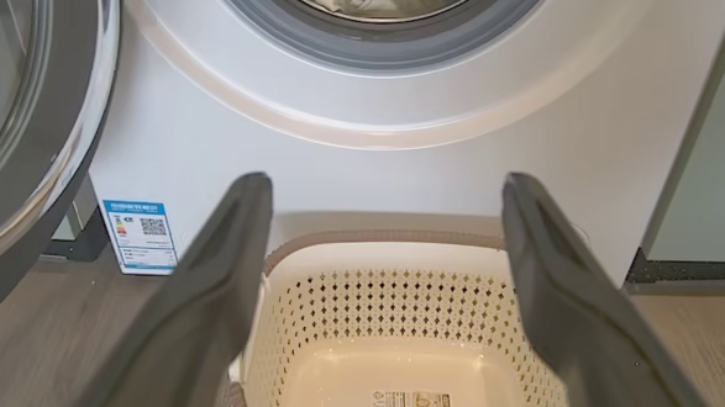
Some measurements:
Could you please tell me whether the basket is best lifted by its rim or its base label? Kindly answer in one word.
Rim
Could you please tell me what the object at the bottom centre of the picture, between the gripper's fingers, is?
It is a cream plastic basket with small holes in its sides.
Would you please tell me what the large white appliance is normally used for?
Washing clothes
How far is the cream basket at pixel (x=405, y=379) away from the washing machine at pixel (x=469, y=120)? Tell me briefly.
My estimate is 27.2 cm.
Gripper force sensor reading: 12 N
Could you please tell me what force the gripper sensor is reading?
The gripper force sensor is reading 12 N.
